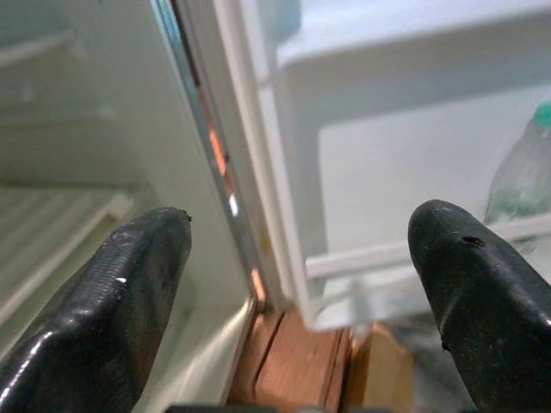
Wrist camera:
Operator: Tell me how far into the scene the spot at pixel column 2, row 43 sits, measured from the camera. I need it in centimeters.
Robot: 32.1
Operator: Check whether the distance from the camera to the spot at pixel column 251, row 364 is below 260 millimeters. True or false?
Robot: False
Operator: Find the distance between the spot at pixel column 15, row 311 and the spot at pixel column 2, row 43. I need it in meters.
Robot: 0.245
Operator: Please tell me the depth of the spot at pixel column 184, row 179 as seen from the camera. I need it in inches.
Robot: 15.8
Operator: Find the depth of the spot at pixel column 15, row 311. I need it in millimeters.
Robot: 274
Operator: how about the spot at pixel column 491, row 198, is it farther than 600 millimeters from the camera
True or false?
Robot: False
